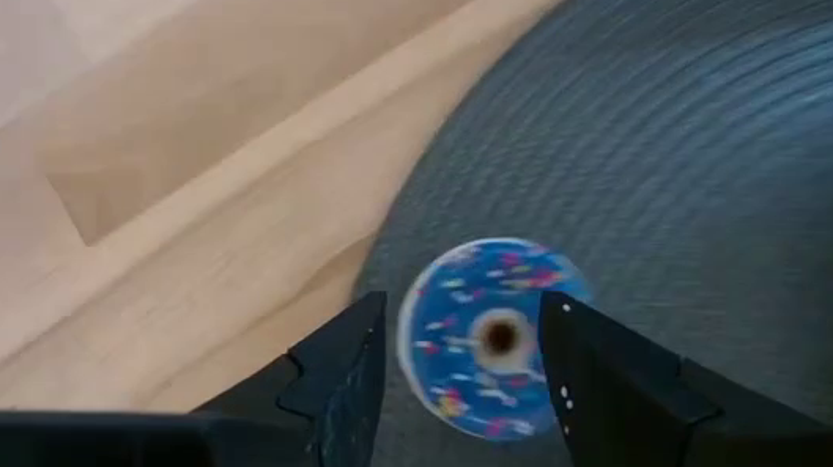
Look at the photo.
1. Based on this wrist cam shot, is the mini blue donut @ <493, 340> left of where the TCP is now? Answer yes or no.
no
2. If I'm looking through this camera, how far away is the mini blue donut @ <493, 340> in cm? Roughly is fine. Answer in a sentence.
It's about 12 centimeters away.
3. in my own camera frame should I move up or down so I'm pointing straight at the mini blue donut @ <493, 340>
Tell me briefly.
Down, in its own frame.
